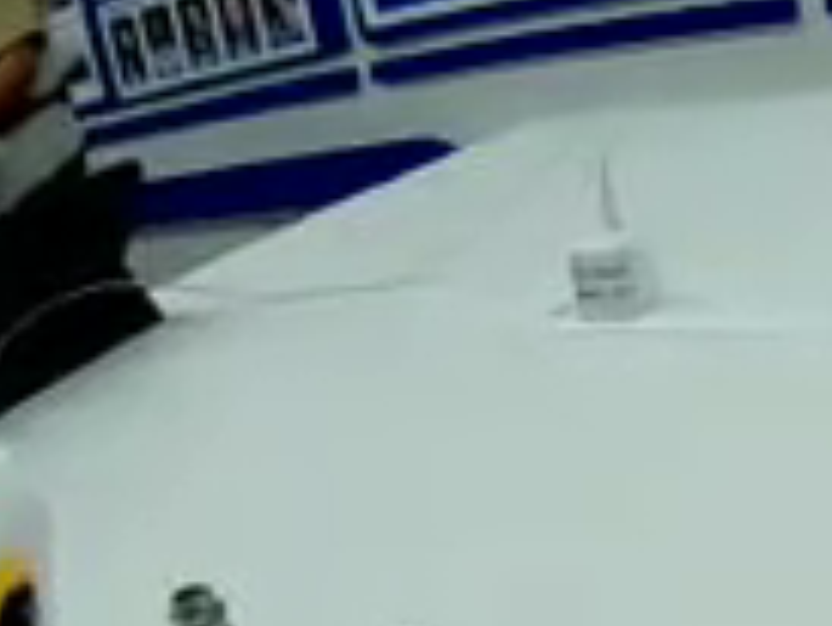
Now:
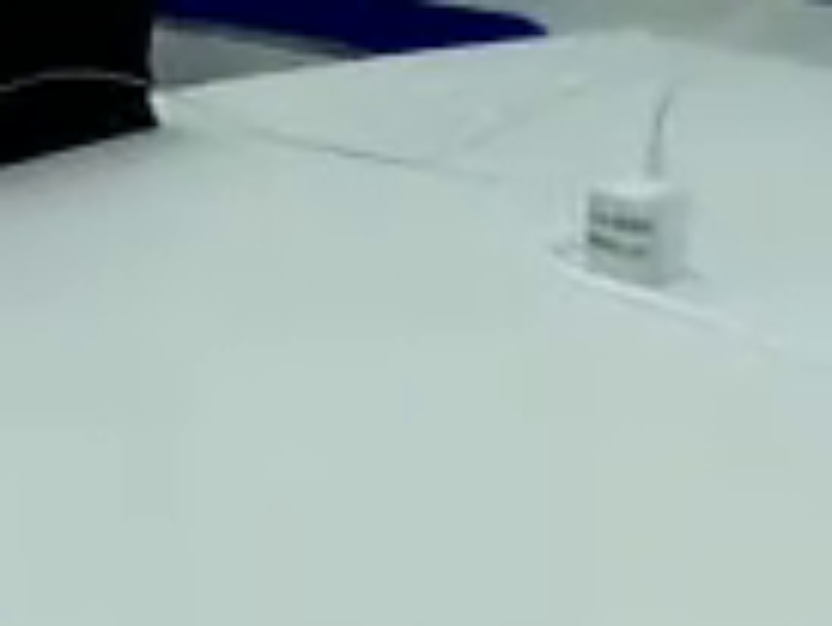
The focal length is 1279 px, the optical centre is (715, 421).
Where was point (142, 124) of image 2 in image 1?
[153, 318]
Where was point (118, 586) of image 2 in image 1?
out of view
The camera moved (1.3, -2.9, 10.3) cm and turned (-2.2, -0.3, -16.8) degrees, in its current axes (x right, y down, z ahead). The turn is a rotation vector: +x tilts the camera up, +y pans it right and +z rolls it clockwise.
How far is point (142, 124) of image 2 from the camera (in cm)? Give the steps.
In image 1: (153, 318)
Lens distortion: too large to triangulate
Depth by eye ~ 75.3 cm
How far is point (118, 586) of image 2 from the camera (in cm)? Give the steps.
In image 1: out of view, so can't triangulate
Depth by eye ~ 29.5 cm
